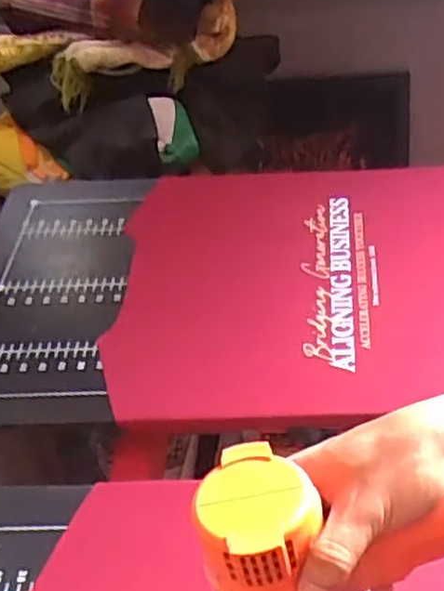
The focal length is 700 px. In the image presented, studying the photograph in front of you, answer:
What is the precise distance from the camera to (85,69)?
1.056 meters

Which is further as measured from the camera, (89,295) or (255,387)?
(89,295)

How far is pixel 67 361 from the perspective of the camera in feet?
2.488

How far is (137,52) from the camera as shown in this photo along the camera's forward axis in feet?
3.509

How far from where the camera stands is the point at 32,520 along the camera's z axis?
62.7 cm

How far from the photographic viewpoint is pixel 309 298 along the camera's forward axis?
2.563 feet

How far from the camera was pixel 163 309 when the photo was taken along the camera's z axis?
0.797 m

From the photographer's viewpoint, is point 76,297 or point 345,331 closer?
point 345,331

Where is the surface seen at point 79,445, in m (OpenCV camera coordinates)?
(-0.141, 0.152, 0.714)

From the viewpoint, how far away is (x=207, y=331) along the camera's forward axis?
0.775 meters

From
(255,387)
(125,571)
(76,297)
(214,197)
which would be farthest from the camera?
(214,197)

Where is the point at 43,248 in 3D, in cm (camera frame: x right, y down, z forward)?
(-21.9, -5.4, 92.3)

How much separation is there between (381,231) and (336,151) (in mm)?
1003

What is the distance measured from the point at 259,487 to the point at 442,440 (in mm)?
95

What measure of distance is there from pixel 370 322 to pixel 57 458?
35.1cm

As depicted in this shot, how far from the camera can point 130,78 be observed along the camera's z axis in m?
1.075

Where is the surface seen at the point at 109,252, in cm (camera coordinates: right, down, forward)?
(-13.5, -4.9, 89.9)

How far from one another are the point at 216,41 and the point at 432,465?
87.5cm

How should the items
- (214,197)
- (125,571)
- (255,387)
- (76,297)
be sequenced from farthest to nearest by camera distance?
(214,197)
(76,297)
(255,387)
(125,571)

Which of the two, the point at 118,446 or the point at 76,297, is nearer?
the point at 118,446

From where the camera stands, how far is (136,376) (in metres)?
0.726

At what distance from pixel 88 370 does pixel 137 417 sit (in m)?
0.089
